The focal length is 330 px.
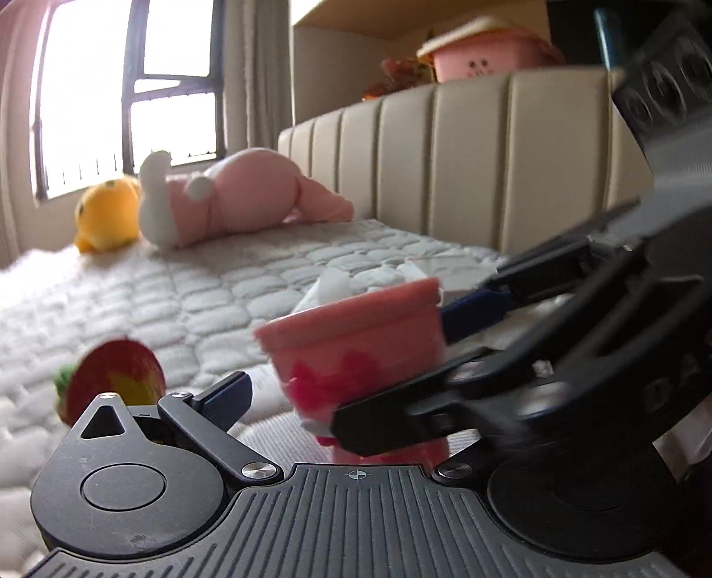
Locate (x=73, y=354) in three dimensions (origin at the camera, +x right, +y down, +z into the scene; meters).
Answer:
(-0.304, 0.067, 0.257)

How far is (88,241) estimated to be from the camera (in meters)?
0.756

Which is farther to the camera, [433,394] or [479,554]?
[433,394]

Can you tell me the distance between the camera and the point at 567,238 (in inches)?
5.03

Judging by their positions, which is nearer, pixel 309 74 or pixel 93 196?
pixel 93 196

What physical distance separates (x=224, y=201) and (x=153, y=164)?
0.183m

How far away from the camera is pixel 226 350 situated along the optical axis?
10.86 inches

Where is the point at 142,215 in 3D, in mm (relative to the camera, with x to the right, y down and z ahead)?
(-467, -168, 604)

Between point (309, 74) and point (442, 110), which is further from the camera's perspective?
point (309, 74)

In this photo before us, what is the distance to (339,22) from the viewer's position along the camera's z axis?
1.120m

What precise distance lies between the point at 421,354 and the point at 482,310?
56 millimetres

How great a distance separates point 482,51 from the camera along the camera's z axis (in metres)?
0.565

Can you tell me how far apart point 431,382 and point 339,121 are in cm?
95.3

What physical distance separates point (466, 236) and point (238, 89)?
1.891 meters

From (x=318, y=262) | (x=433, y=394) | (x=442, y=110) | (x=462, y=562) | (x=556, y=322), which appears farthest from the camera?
(x=442, y=110)

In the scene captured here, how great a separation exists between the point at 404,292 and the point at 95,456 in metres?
0.090

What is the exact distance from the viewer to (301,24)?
1.112 meters

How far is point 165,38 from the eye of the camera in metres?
1.367

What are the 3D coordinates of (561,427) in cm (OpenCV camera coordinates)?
(3.9, 2.6, 5.1)

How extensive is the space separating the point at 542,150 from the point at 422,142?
274 millimetres

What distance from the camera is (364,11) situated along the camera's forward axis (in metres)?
1.010

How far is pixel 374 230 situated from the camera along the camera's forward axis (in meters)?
0.684

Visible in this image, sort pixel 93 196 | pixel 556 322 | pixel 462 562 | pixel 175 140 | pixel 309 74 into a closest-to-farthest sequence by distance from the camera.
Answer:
pixel 462 562 → pixel 556 322 → pixel 93 196 → pixel 309 74 → pixel 175 140
